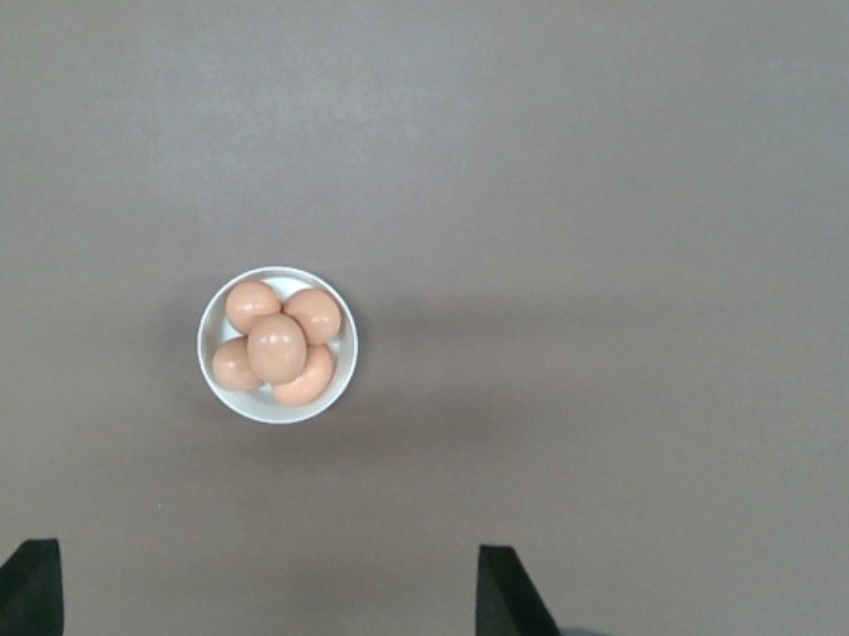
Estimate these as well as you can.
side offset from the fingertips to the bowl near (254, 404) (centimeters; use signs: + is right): -3.7
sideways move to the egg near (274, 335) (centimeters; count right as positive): -2.0
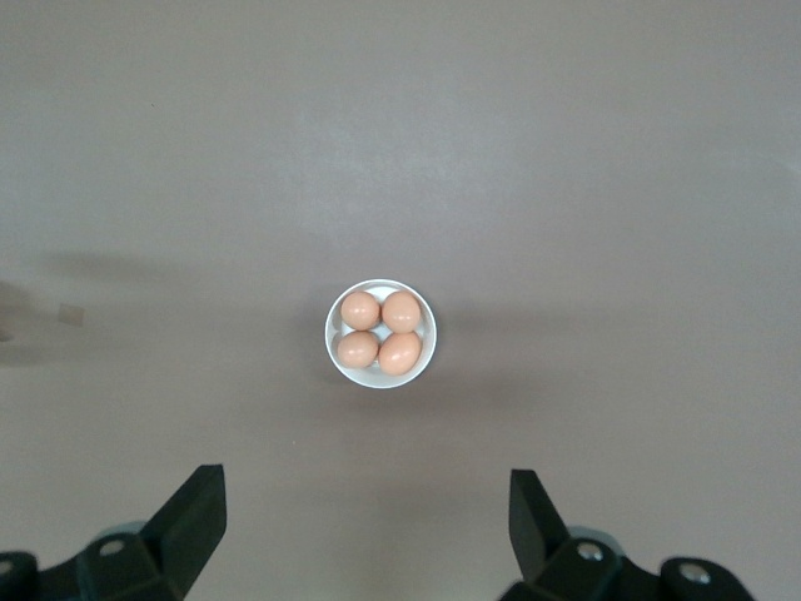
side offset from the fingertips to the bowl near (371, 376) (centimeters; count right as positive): -2.1
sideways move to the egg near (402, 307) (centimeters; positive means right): 1.3
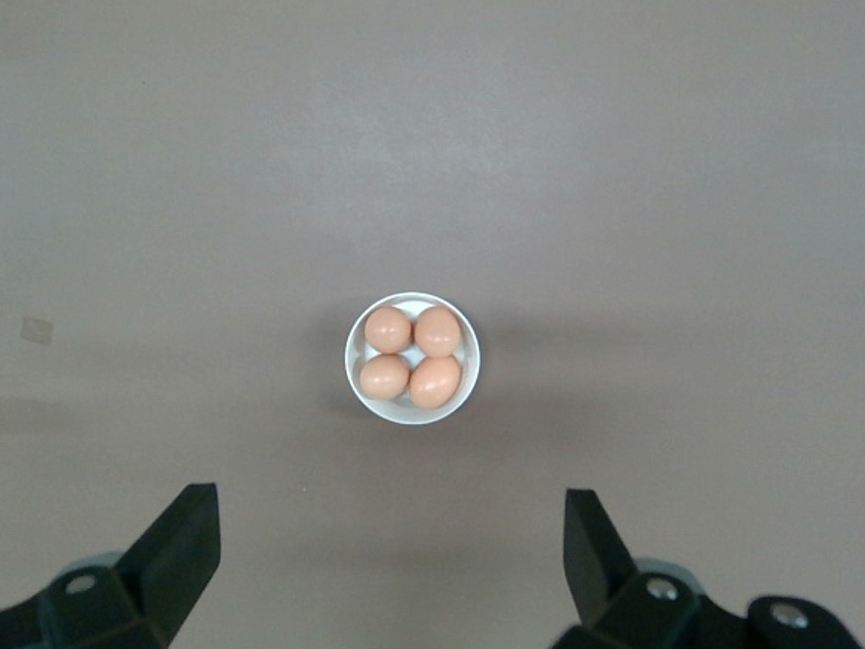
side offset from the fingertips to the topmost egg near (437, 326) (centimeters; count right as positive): 1.5
